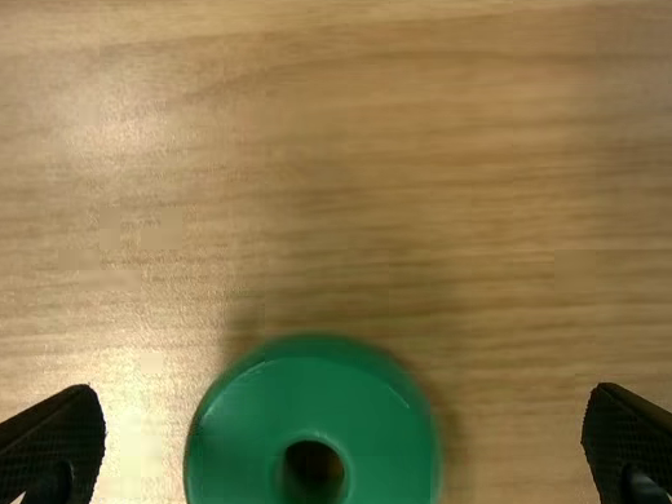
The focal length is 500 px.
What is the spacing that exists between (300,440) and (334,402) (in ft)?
0.04

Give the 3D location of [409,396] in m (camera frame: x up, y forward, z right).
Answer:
(-0.031, 0.109, 0.016)

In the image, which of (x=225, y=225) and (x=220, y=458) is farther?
(x=225, y=225)

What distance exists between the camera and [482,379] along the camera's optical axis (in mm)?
124

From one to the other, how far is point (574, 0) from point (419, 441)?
11.2 cm

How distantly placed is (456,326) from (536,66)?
0.07 meters

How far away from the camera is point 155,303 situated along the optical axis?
0.13m

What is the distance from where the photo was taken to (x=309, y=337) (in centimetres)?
11.2

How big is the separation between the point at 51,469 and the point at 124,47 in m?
0.10

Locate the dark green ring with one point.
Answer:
(242, 468)

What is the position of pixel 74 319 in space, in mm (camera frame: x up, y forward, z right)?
(-18, 131, -68)

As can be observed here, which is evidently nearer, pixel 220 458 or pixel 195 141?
pixel 220 458

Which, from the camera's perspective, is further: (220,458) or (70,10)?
(70,10)

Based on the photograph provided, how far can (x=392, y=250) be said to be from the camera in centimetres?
12.5

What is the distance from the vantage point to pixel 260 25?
0.13 m

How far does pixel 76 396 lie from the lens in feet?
0.29

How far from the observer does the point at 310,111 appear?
12.7 centimetres

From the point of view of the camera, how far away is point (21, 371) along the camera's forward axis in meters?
0.13
